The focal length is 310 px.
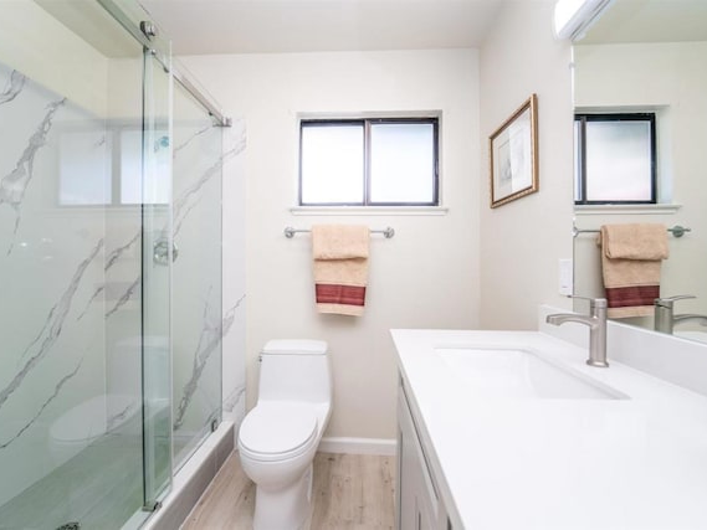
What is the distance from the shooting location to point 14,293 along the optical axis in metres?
1.19

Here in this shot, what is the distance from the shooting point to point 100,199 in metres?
1.49

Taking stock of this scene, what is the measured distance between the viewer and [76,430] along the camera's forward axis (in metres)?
1.31

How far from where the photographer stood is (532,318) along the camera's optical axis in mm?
1288

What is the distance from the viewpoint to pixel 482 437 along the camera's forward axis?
18.5 inches

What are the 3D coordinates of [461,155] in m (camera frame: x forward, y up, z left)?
(1.82, 0.63, -0.61)

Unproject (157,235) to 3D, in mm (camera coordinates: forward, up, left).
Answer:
(1313, 130, 850)

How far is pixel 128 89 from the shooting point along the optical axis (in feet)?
4.67

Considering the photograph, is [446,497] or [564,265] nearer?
[446,497]

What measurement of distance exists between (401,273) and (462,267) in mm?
349

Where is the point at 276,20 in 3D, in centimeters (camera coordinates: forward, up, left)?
(157, 125, 40)

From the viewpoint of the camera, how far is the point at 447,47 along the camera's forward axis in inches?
70.3

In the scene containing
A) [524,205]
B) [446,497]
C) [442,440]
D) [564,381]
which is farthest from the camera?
[524,205]

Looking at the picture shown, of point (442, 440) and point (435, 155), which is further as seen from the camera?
point (435, 155)

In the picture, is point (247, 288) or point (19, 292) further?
point (247, 288)

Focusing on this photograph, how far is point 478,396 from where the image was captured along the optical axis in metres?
0.61

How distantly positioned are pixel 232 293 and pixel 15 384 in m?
0.94

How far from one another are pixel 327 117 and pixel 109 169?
1.19 m

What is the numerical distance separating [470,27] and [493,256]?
3.91 ft

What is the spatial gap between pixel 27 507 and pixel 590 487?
182cm

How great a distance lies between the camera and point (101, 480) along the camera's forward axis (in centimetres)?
122

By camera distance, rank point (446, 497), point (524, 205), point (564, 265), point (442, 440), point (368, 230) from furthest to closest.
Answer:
1. point (368, 230)
2. point (524, 205)
3. point (564, 265)
4. point (442, 440)
5. point (446, 497)

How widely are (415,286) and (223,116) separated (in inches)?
59.2
